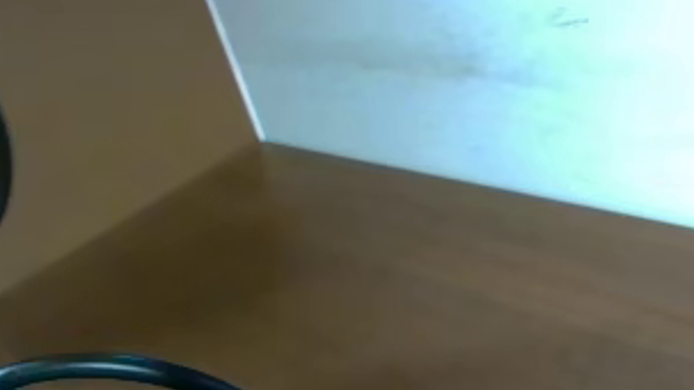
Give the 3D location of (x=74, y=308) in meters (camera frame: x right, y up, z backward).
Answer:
(-0.279, -0.118, -0.778)

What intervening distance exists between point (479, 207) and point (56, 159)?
486 millimetres

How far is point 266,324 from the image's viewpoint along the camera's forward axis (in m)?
0.654

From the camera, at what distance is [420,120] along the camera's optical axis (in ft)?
2.621

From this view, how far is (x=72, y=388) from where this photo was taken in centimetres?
65.0

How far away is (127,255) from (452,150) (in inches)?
15.07

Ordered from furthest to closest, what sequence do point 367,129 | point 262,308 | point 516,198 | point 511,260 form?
point 367,129 → point 516,198 → point 262,308 → point 511,260

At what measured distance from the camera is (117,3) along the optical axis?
2.940 ft

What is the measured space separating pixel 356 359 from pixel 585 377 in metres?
0.179

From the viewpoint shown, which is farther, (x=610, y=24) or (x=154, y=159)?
(x=154, y=159)

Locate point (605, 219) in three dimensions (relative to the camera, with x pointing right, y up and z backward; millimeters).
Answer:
(233, -22, -654)

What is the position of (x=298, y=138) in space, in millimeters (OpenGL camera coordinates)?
(-60, 71, -989)

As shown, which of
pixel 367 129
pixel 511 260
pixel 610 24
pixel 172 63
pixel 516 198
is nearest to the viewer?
pixel 610 24

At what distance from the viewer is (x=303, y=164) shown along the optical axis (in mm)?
944

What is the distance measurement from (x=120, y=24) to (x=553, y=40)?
0.520 meters

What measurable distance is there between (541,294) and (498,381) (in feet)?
0.336

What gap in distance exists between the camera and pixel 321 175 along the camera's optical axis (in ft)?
2.955

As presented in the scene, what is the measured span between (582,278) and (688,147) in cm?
13.3

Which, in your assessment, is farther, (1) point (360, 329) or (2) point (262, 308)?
(2) point (262, 308)

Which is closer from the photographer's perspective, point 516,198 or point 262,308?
point 262,308

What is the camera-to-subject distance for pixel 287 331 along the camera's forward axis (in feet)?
2.083

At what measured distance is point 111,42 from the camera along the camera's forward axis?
0.899 m

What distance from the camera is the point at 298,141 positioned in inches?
39.07
